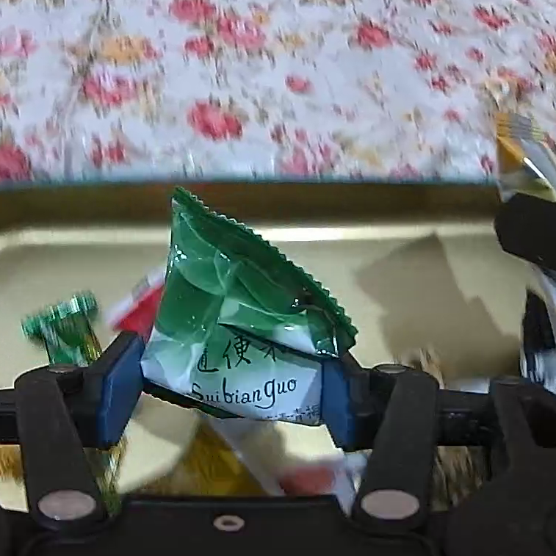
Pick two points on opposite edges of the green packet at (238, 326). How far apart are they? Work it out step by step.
Physical size ≈ 4.6 cm
Edges: (203, 408), (273, 246)
Size in pixels = √((273 - 203)² + (408 - 246)²) = 176 px
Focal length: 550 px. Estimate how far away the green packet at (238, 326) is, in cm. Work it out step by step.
Depth = focal length × physical size / size in pixels = 550 × 4.6 / 176 = 14.4 cm
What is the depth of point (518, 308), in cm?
23.6
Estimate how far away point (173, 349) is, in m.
0.140
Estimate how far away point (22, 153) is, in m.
0.240
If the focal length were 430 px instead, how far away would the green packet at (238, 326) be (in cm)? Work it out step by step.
Depth = focal length × physical size / size in pixels = 430 × 4.6 / 176 = 11.2 cm
